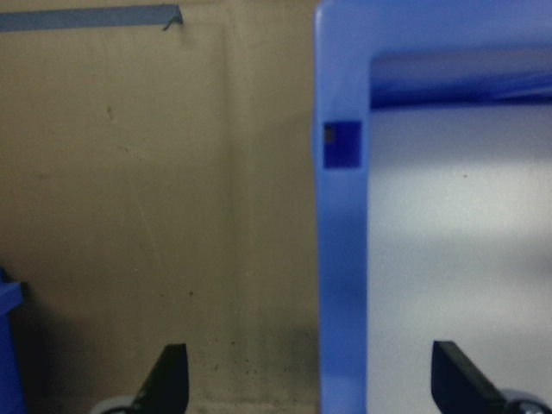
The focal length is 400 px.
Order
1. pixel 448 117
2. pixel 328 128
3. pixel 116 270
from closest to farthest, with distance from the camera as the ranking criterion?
pixel 328 128 → pixel 448 117 → pixel 116 270

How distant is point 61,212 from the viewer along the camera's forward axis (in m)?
0.233

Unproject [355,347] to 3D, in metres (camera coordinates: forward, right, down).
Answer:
(0.097, 0.018, 0.034)

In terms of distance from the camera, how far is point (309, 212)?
8.81 inches

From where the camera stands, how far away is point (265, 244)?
22.9cm

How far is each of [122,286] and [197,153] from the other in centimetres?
9.5

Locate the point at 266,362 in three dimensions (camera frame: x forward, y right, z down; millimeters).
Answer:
(247, -8, 97)

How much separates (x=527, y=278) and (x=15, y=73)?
0.969ft

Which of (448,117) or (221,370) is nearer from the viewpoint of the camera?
(448,117)

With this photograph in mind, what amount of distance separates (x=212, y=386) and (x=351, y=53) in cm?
23.2

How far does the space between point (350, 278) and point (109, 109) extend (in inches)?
7.14

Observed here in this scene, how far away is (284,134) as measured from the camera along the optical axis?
0.215 meters

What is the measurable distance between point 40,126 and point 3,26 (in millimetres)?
55

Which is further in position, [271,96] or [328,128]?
[271,96]

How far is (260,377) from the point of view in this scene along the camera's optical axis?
24.9cm

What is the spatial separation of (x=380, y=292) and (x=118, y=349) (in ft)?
0.546

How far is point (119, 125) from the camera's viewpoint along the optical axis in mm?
220

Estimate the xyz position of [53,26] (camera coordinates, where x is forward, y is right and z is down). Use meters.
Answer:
(0.212, -0.121, -0.096)

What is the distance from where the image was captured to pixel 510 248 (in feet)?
0.667

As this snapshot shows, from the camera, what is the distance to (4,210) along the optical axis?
0.773 ft

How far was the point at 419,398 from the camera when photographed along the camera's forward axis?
22.3 cm

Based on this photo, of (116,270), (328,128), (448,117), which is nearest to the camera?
(328,128)

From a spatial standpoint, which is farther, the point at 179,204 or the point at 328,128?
the point at 179,204
